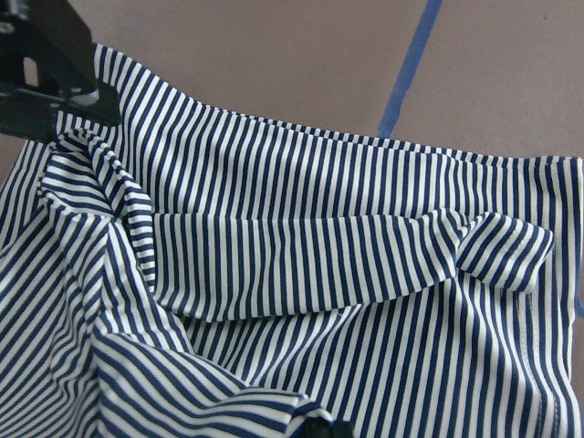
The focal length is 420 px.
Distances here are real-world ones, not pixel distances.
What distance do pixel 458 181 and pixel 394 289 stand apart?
3.22 inches

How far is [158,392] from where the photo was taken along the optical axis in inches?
6.54

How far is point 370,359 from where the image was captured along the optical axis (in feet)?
0.712

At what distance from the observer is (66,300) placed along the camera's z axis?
0.728 ft

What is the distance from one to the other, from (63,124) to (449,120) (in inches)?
9.60

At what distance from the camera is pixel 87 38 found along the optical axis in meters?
0.149

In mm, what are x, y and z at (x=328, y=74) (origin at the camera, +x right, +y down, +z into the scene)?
(23, -95, 280)

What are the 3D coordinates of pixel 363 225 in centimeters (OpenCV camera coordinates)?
(3.9, 0.5, 23.2)

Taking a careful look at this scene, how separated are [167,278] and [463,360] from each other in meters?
0.162

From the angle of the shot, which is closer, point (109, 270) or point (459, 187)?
point (109, 270)

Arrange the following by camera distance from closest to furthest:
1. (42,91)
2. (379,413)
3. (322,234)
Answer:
(42,91), (379,413), (322,234)

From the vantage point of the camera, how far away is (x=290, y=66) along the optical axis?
0.930ft

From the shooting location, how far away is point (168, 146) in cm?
25.6

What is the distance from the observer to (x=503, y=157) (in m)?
0.253

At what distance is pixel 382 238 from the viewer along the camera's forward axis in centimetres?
22.5

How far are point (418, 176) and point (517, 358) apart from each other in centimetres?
10.8

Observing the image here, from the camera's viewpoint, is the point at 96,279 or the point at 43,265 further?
the point at 43,265

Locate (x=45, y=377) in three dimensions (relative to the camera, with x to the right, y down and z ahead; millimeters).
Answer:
(-126, 81, 213)

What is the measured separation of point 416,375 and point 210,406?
0.107 meters

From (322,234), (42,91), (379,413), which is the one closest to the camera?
(42,91)

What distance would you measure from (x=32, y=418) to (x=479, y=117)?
0.298 metres

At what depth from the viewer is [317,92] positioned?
0.276 m

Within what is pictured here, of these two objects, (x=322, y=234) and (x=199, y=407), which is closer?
(x=199, y=407)
